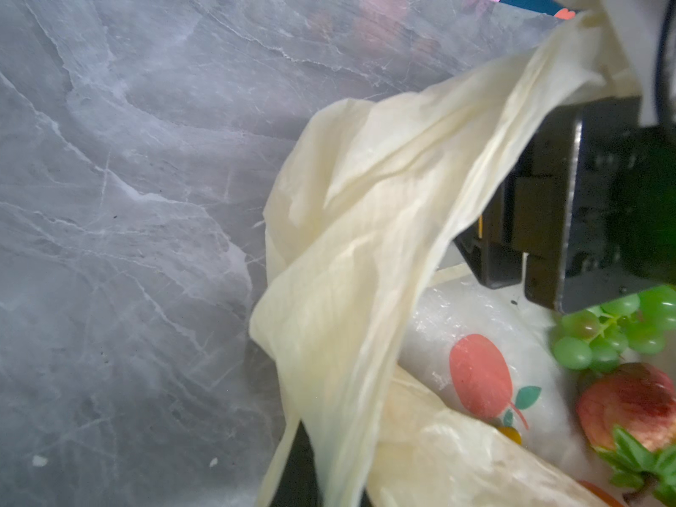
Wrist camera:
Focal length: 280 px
Estimate depth: the surface at (233, 290). I need it in inches. Round it. Leave out the unit.
6

Estimate depth: the surface at (65, 303). I need it in inches. Round it. Leave out the unit.
5

Estimate depth: the surface at (101, 176). I need it in inches. Round it. Leave out the unit.
6

Estimate depth: the surface at (599, 356). I need it in inches. Round it. Leave out the unit.
7

Estimate depth: the surface at (8, 55). I need it in inches. Round it. Leave out the unit.
7

Estimate depth: the surface at (299, 487). I need it in inches. Round it. Leave out the unit.
3

